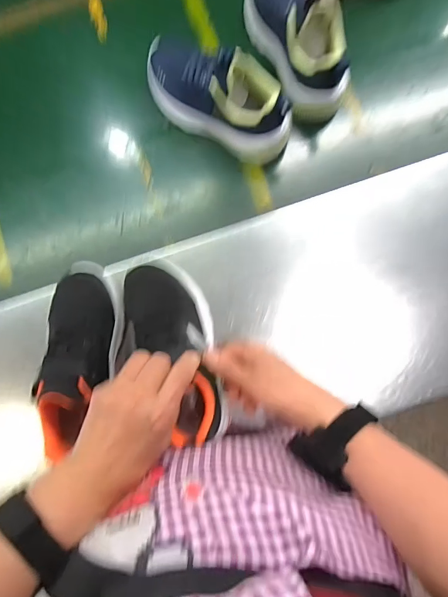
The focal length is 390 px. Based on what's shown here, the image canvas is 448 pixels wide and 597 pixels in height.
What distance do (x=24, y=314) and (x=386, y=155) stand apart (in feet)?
1.615

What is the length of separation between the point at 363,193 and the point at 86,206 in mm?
869

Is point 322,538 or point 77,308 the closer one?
point 322,538

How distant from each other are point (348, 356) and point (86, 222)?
101.4cm

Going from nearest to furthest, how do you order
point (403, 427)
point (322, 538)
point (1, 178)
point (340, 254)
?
point (322, 538) → point (1, 178) → point (403, 427) → point (340, 254)

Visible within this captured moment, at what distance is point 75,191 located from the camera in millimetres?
528

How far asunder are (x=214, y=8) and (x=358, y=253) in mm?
861

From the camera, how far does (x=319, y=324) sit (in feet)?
4.383

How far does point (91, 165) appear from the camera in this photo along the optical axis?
1.759 feet

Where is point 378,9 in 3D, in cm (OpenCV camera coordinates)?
(20.1, -37.6, 50.8)

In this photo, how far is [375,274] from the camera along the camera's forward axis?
47.53 inches

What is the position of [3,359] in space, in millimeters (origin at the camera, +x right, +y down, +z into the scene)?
(-271, 75, 480)

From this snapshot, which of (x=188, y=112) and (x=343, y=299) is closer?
(x=188, y=112)

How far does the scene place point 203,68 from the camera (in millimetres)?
436

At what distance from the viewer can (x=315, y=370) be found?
1325 mm

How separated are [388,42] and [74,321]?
52.6 centimetres

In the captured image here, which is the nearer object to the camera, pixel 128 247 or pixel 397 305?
pixel 128 247

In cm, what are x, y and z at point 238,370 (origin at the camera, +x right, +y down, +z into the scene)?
(1.4, 7.1, 38.1)

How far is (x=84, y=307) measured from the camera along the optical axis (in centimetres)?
40.7

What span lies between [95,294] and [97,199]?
0.584 ft

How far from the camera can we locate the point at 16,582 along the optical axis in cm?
25.5

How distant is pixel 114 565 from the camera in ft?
0.797

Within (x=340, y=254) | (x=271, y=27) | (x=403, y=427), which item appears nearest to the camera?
(x=271, y=27)
